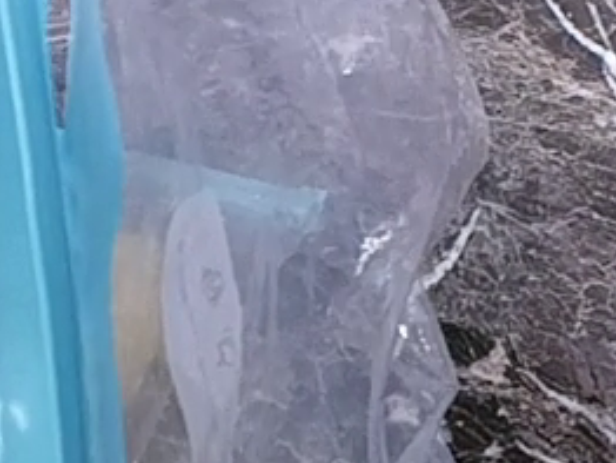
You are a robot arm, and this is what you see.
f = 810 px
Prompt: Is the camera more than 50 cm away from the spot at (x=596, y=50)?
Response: nope

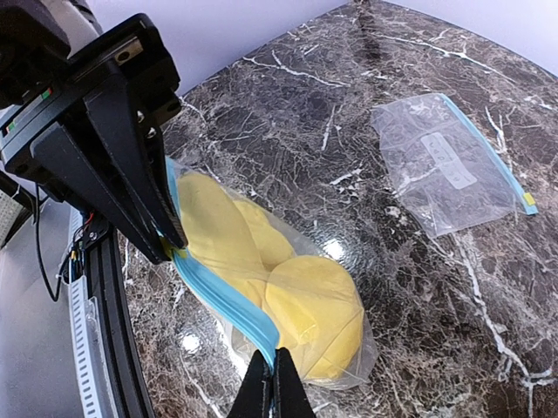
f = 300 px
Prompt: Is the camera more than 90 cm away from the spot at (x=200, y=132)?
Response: nope

